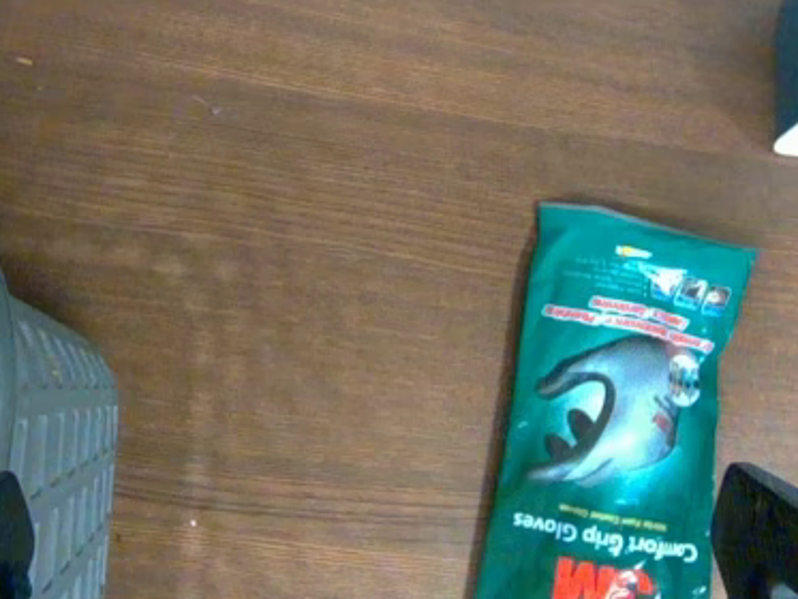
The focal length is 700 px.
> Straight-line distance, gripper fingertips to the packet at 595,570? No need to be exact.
370 mm, roughly.
